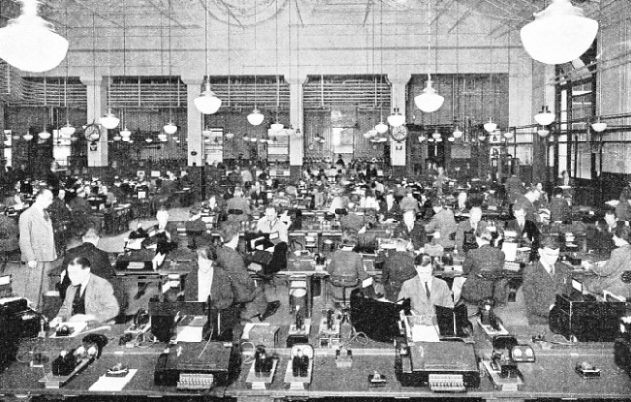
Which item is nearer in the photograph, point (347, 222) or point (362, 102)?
point (347, 222)

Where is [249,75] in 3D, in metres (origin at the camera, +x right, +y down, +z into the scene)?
(-2.35, -4.43, 21.83)

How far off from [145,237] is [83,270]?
10.7 ft

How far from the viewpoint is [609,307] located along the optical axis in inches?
184

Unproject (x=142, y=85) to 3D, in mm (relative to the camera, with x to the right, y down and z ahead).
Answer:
(-6477, -4336, 23156)

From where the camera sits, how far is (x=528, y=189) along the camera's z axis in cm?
1708

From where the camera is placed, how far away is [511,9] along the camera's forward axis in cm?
1836

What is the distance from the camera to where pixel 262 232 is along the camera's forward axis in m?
9.35

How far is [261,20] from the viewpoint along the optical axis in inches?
840

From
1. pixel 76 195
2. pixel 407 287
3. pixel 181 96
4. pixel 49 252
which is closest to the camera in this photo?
pixel 407 287

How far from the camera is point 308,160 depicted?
90.1ft

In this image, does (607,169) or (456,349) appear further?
(607,169)

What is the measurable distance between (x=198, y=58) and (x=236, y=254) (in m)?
16.0

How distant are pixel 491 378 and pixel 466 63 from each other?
736 inches

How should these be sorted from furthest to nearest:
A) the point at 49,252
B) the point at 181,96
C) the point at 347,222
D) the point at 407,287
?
the point at 181,96 → the point at 347,222 → the point at 49,252 → the point at 407,287

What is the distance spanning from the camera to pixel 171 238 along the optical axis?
9359 mm

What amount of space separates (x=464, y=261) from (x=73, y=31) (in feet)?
61.6

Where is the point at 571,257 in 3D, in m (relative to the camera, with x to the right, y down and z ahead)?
(3.30, 0.72, 7.97)

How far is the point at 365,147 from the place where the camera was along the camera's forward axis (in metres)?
28.0

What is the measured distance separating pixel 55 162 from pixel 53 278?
614 inches

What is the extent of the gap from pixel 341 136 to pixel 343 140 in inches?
7.8

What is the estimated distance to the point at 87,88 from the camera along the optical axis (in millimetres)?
21703

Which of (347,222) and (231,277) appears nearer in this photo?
(231,277)
